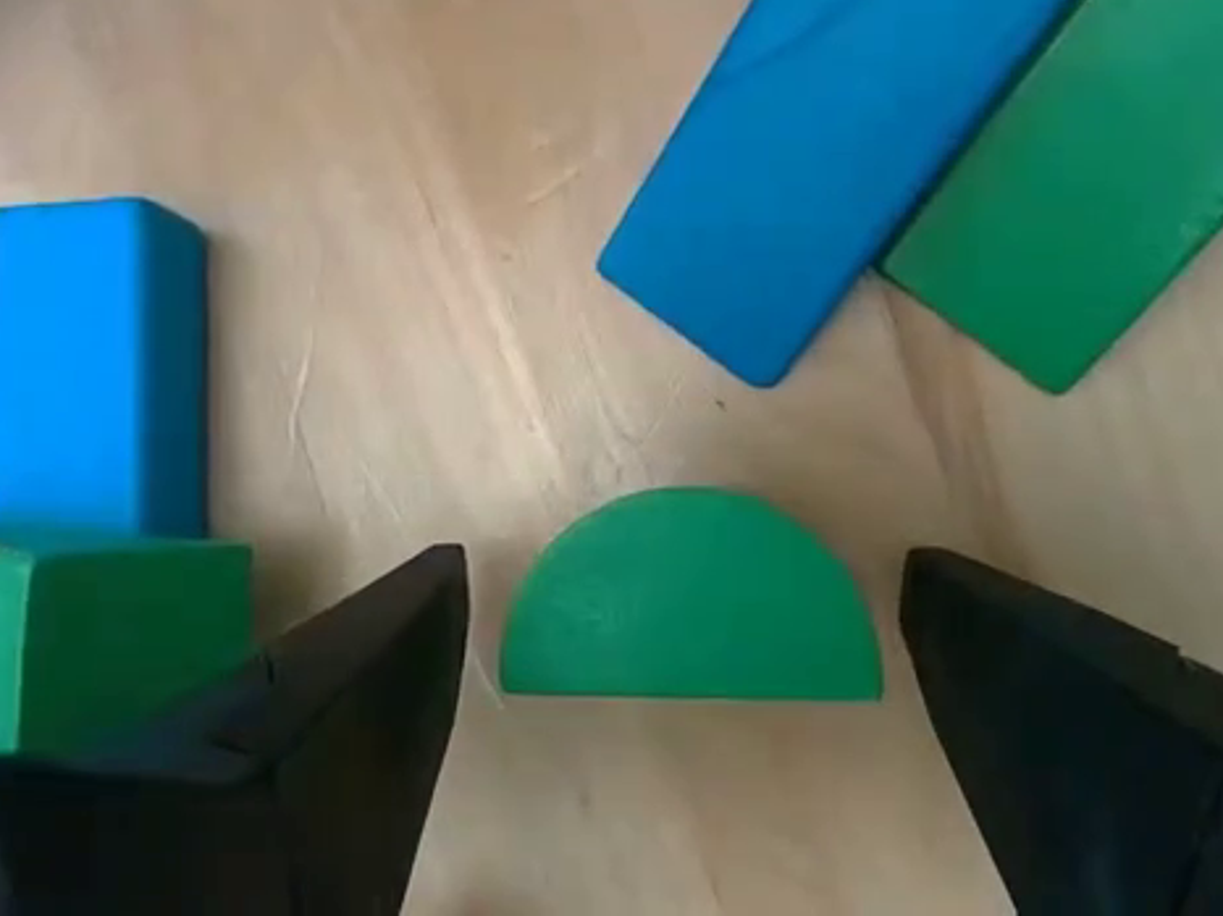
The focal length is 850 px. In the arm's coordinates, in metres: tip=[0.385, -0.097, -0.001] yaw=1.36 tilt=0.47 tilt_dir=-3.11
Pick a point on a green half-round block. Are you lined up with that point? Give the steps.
Green half-round block: at (694, 604)
Going straight down, the gripper lands at: (686, 601)
Gap right in the image ≈ 0.002 m
Gap up in the image ≈ 0.000 m
Image right, in the arm's axes = (cos(yaw), sin(yaw)) = (cos(1.36), sin(1.36)) = (0.209, 0.978)
Image up, in the arm's axes = (-sin(yaw), cos(yaw)) = (-0.978, 0.209)
Move = gap right * image right + gap up * image up = 0.002 * (0.209, 0.978) + 0.000 * (-0.978, 0.209) = (0.000, 0.002) m
Goal = tip + move = (0.385, -0.097) + (0.000, 0.002) = (0.385, -0.095) m
Distance to move = sqrt(0.000^2 + 0.002^2) = 0.002 m
Lined up (within 0.02 m)? 0.002 < 0.02, so yes
